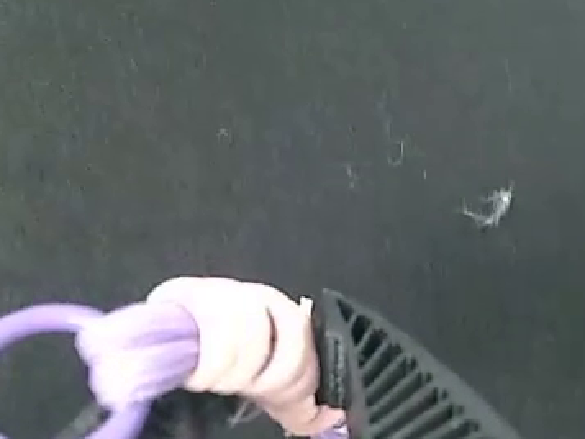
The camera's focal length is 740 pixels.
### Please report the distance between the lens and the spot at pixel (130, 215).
About 28.3 cm

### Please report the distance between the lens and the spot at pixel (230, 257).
About 28.0 cm

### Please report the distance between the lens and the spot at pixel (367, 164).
About 30.2 cm

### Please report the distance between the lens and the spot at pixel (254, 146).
About 29.9 cm

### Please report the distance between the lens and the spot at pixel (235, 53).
About 31.6 cm

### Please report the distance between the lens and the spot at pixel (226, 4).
About 32.5 cm

